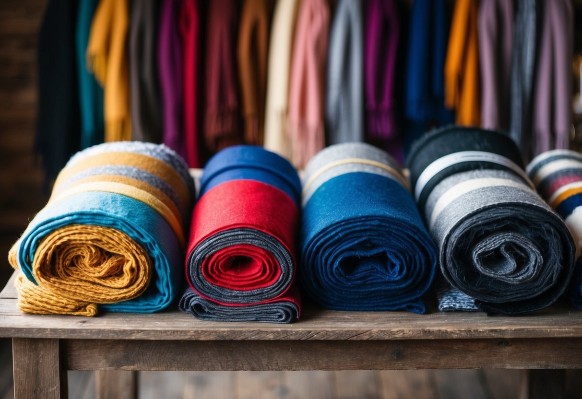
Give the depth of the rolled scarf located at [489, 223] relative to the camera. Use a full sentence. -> The rolled scarf located at [489, 223] has a depth from the camera of 38.3 in.
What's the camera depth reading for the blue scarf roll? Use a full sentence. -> From the viewpoint of this photo, the blue scarf roll is 38.9 in away.
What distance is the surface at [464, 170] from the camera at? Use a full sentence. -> The z-distance from the camera to the surface at [464, 170] is 42.6 in.
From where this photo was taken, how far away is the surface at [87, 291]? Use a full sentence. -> The surface at [87, 291] lies at roughly 38.9 in from the camera.
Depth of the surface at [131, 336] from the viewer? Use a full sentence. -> The surface at [131, 336] is at a depth of 38.1 in.
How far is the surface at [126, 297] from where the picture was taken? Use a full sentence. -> The surface at [126, 297] lies at roughly 39.0 in from the camera.
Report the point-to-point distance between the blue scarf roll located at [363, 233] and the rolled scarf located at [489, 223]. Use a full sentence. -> The rolled scarf located at [489, 223] lies at a distance from the blue scarf roll located at [363, 233] of about 5.3 in.
